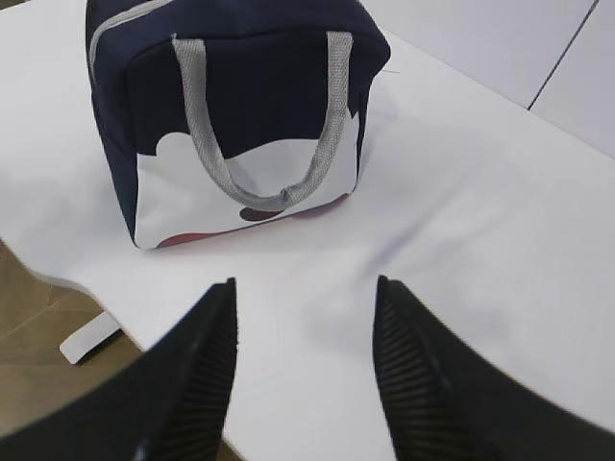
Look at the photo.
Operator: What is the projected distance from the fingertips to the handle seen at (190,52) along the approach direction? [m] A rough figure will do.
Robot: 0.22 meters
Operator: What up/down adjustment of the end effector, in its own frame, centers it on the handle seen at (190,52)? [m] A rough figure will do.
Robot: up by 0.04 meters
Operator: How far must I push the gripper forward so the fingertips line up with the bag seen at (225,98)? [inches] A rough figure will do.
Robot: 9 inches
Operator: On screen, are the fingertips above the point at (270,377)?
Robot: yes
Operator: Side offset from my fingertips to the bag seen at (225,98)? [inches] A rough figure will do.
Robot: left by 2 inches
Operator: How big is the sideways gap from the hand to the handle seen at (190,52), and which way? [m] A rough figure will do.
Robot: left by 0.07 meters
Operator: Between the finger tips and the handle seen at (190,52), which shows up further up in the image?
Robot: the handle seen at (190,52)
